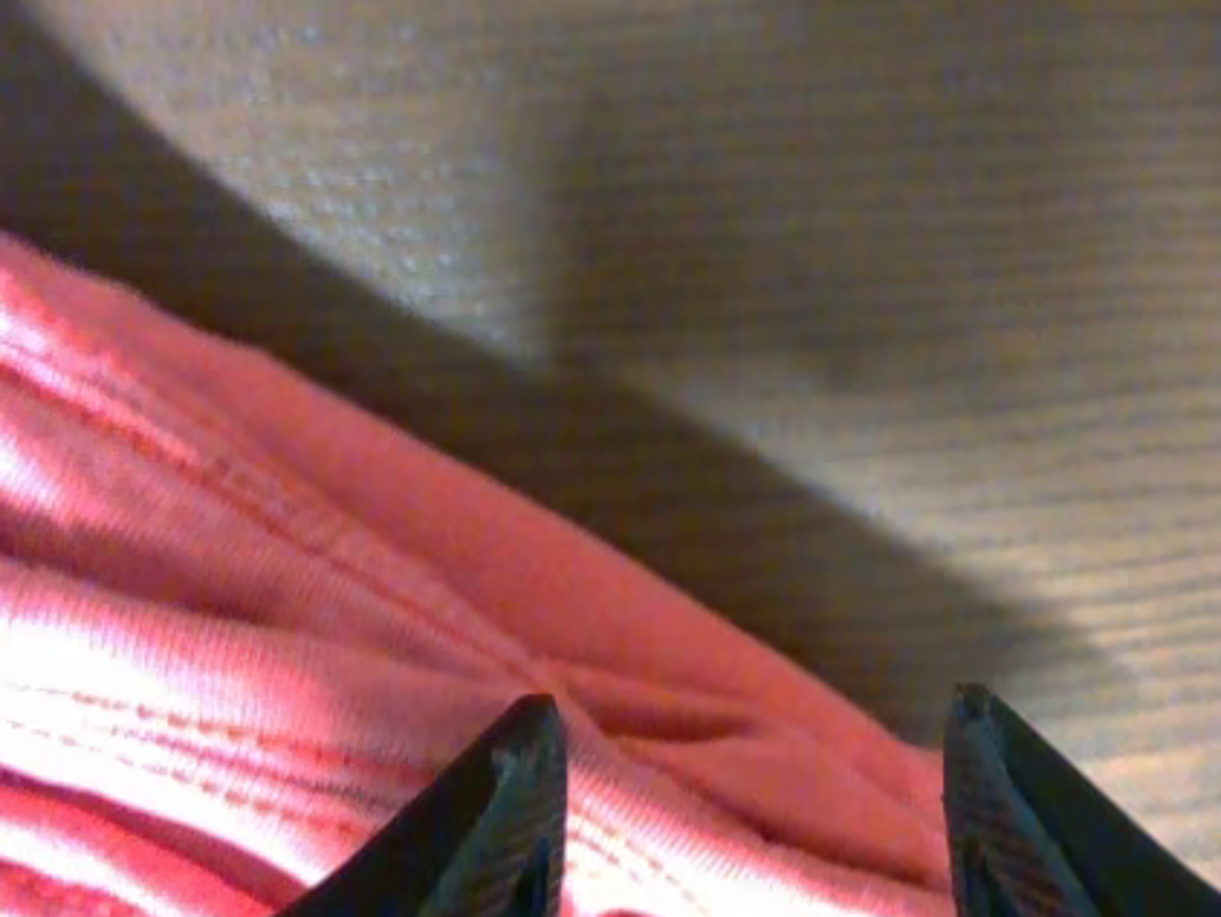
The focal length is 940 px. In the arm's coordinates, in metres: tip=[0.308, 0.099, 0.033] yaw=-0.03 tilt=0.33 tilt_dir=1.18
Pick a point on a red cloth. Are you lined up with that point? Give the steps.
Red cloth: pixel (201, 606)
Spot straight below the gripper: (719, 649)
Error right in the image ≈ -0.062 m
Error up in the image ≈ 0.011 m
Image right, in the arm's axes = (cos(yaw), sin(yaw)) = (cos(-0.03), sin(-0.03)) = (1.000, -0.030)
Image up, in the arm's axes = (-sin(yaw), cos(yaw)) = (0.030, 1.000)
Move = error right · image right + error up · image up = -0.062 · (1.000, -0.030) + 0.011 · (0.030, 1.000) = (-0.062, 0.013) m
Target = tip + move = (0.308, 0.099) + (-0.062, 0.013) = (0.246, 0.112) m
Length of the move = √((-0.062)² + 0.013²) = 0.063 m
Lined up (within 0.02 m)? 0.063 ≥ 0.02, so no
